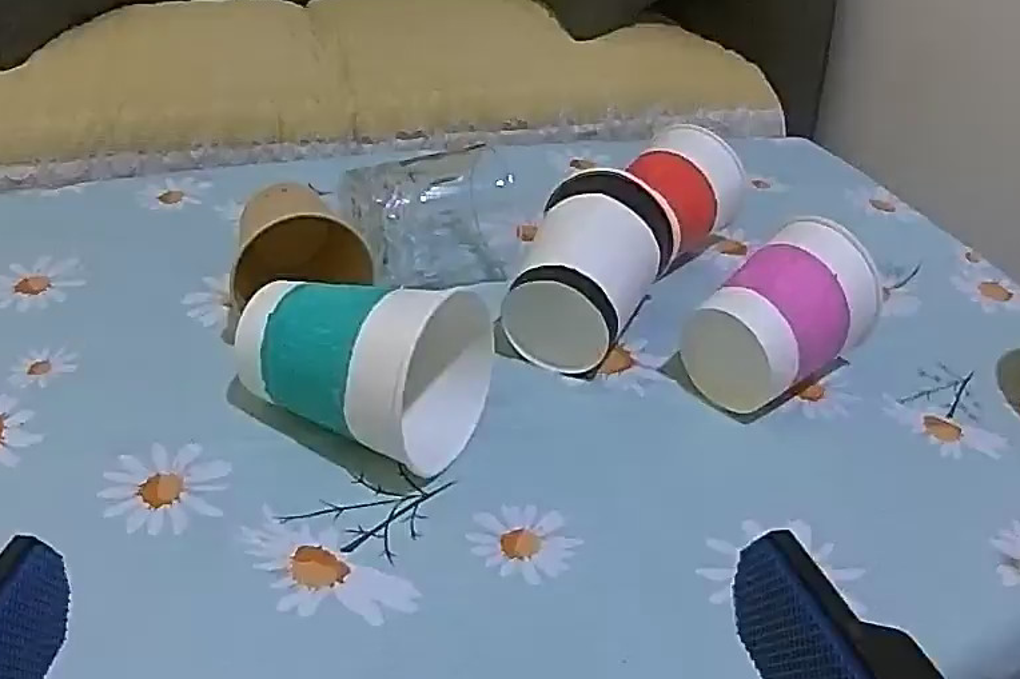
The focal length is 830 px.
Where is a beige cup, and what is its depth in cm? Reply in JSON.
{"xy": [289, 235], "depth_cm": 39.1}
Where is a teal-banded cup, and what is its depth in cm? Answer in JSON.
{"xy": [393, 367], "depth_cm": 29.8}
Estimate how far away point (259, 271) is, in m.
0.395
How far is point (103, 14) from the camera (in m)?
1.126
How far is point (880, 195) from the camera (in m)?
0.593
